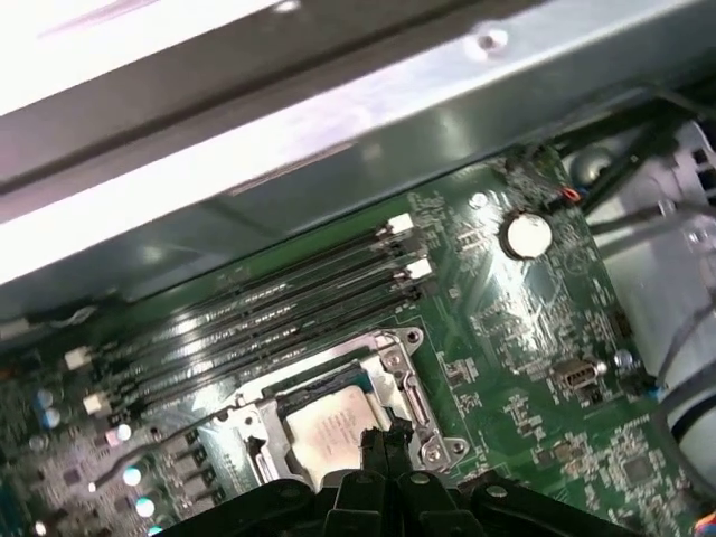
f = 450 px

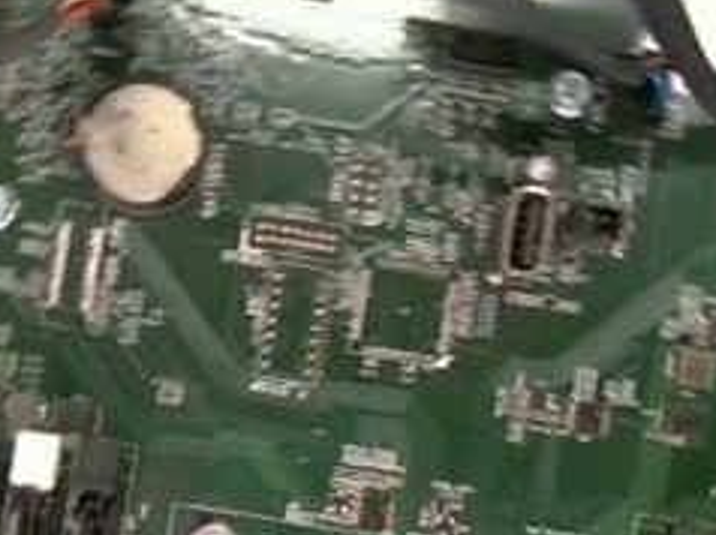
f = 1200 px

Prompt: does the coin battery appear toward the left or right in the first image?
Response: right

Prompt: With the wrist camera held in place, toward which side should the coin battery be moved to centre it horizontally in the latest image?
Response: right

